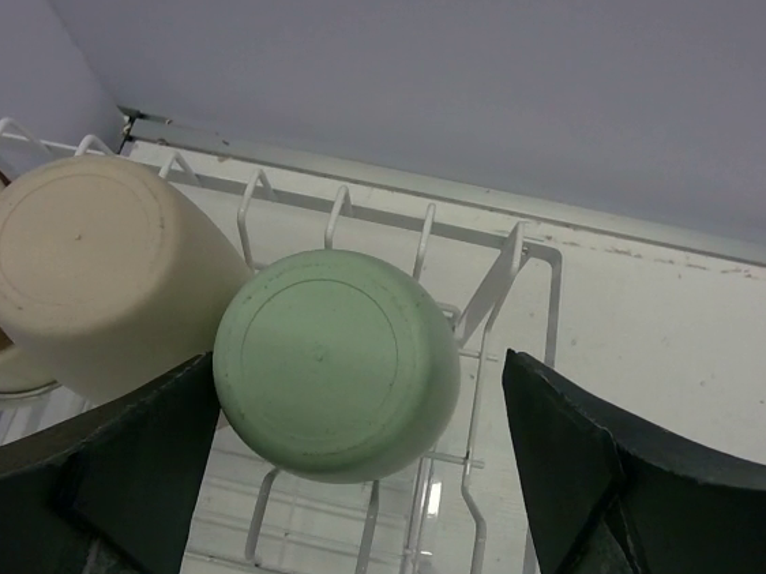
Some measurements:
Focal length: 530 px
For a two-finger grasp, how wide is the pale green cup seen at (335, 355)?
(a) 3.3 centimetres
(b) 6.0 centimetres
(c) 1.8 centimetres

b

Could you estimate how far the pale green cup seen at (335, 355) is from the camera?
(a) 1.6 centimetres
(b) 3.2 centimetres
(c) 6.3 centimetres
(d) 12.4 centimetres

d

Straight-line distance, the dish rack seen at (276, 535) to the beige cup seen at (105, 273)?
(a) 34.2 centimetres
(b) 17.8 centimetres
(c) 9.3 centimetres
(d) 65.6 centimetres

a

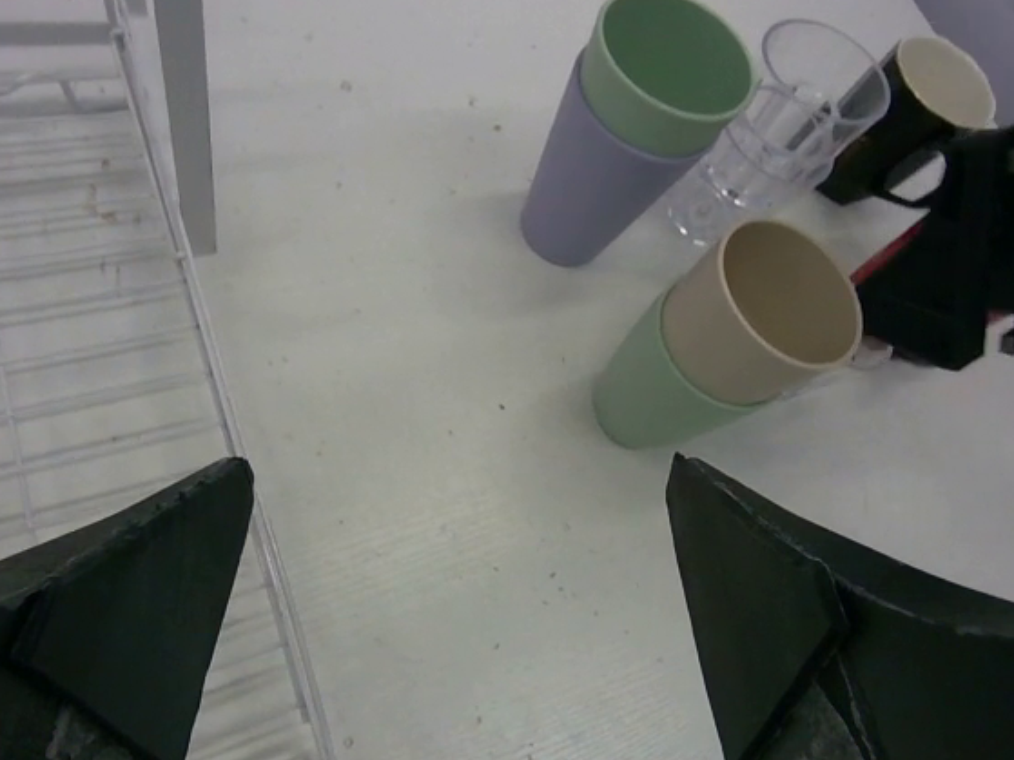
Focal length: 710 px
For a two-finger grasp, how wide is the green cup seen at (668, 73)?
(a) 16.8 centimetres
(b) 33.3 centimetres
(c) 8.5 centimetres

c

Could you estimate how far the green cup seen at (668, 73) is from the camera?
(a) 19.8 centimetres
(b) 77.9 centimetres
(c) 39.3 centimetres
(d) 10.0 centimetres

c

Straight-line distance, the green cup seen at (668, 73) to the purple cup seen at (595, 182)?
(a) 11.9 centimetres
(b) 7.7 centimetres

b

